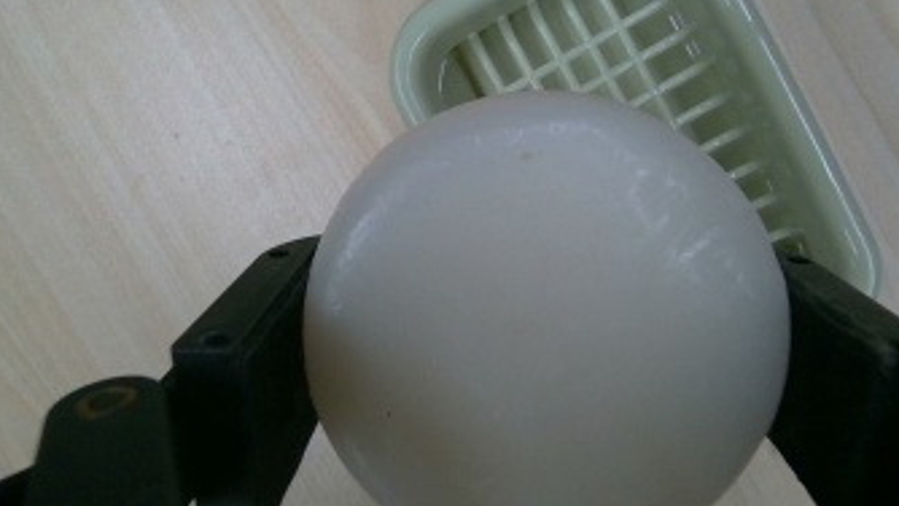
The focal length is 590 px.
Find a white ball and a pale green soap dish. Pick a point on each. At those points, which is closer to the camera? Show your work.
White ball: at (547, 302), depth ≈ 7.2 cm
Pale green soap dish: at (606, 12), depth ≈ 15.5 cm
Depths: 7.2 < 15.5
Answer: white ball
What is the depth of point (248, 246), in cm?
18.3
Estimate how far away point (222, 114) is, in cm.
18.0
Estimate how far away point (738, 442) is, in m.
0.077
